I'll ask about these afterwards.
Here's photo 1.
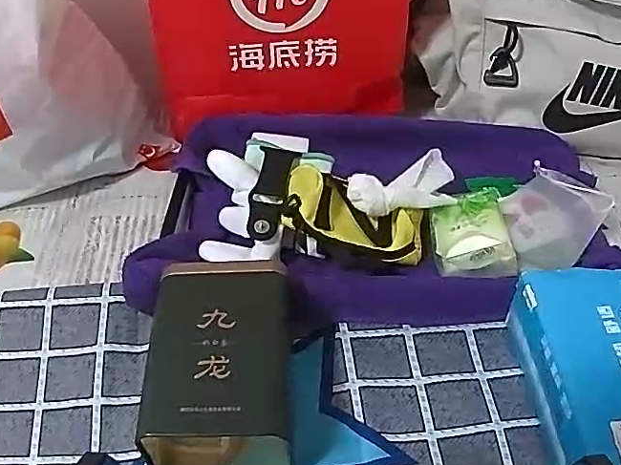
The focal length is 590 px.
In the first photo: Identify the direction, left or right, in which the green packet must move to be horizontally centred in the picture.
left
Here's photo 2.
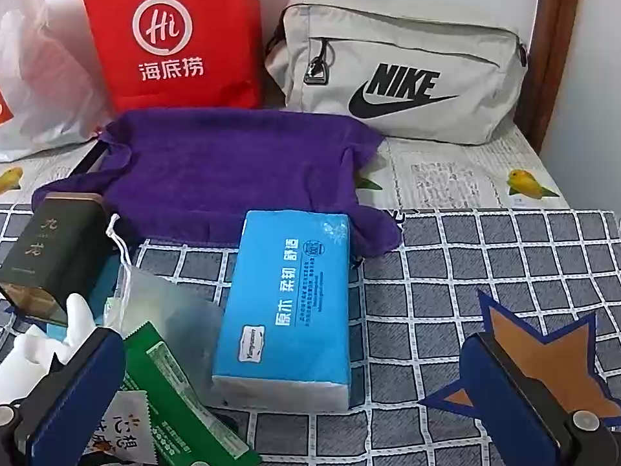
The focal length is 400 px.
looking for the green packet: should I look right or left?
left
